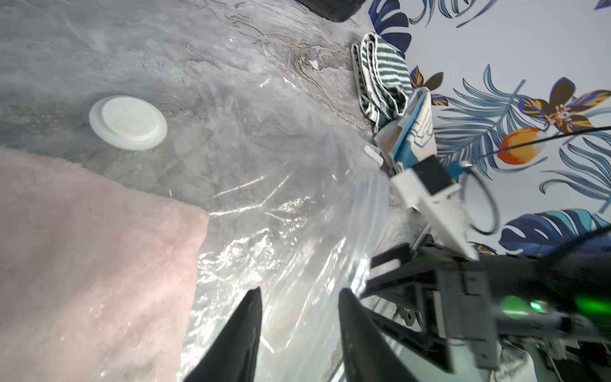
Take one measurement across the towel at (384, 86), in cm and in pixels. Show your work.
Physical size ≈ 17.9 cm
Edges: (374, 33), (391, 120)
Size in the image = √((391 − 374)² + (120 − 33)²) = 89 px
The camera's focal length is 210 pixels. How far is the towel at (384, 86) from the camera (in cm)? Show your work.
Depth = focal length × physical size / size in the image = 210 × 17.9 / 89 = 42.2 cm
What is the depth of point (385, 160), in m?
0.464
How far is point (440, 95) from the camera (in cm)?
57.6
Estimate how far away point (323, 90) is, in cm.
38.7
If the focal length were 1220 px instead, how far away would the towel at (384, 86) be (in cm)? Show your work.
Depth = focal length × physical size / size in the image = 1220 × 17.9 / 89 = 245.4 cm
